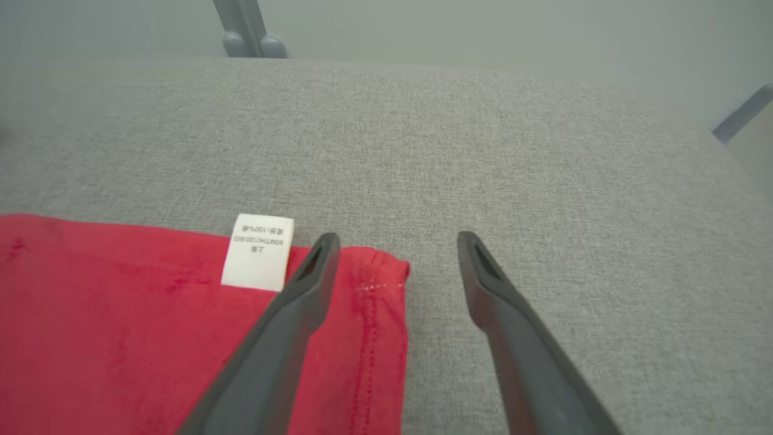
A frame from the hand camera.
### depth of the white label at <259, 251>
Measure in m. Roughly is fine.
About 0.13 m.

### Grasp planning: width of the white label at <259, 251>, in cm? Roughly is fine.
I'd say 3 cm.

